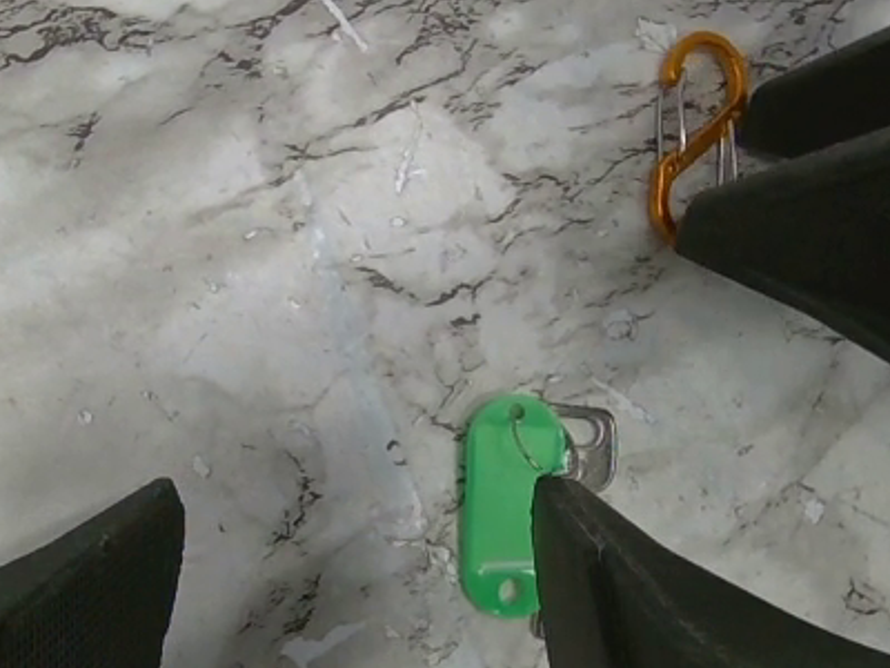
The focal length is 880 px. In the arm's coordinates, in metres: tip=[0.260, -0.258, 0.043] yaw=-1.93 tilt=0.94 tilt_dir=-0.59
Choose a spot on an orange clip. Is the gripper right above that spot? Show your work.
Orange clip: pixel (670, 165)
Spot straight below the gripper: (316, 484)
Gap right in the image ≈ 0.084 m
Gap up in the image ≈ 0.072 m
Image right, in the arm's axes = (cos(yaw), sin(yaw)) = (cos(-1.93), sin(-1.93)) = (-0.352, -0.936)
Image up, in the arm's axes = (-sin(yaw), cos(yaw)) = (0.936, -0.352)
Move = gap right × image right + gap up × image up = 0.084 × (-0.352, -0.936) + 0.072 × (0.936, -0.352) = (0.038, -0.104) m
New position = tip + move = (0.260, -0.258) + (0.038, -0.104) = (0.298, -0.362) m
Distance to move = √(0.038² + (-0.104)²) = 0.111 m
Lined up (within 0.02 m)? 0.111 ≥ 0.02, so no
